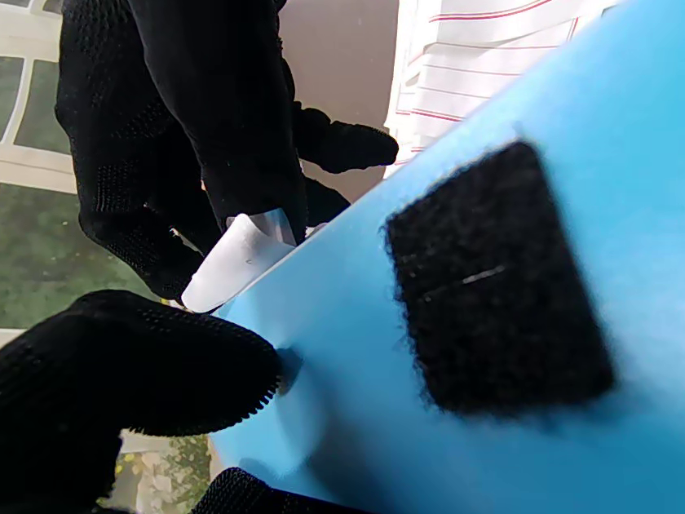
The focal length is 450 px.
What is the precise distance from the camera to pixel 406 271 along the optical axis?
0.067 meters

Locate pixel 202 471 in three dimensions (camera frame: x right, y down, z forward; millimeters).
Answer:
(-137, 209, 420)

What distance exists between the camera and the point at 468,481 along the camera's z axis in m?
0.062

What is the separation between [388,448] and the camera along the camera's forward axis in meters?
0.074

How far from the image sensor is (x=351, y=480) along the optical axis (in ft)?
0.270

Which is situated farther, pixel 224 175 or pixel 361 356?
pixel 224 175

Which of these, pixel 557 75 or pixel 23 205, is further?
pixel 23 205

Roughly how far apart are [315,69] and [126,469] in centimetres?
59.1

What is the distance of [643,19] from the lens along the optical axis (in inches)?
1.70

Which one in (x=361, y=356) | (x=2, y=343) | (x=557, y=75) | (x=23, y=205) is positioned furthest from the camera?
(x=23, y=205)

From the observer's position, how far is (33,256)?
19.15 inches

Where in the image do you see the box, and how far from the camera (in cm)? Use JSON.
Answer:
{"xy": [673, 216], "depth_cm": 4.2}

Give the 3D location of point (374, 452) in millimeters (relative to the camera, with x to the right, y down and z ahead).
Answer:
(6, 34, 77)

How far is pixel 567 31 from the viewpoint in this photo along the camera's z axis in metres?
0.262

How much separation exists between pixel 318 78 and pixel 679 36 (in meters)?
0.698

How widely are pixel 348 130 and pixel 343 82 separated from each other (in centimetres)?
43.5

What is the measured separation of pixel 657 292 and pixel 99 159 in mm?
139

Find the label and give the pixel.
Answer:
[232,259]

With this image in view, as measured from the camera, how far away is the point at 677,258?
1.67 inches
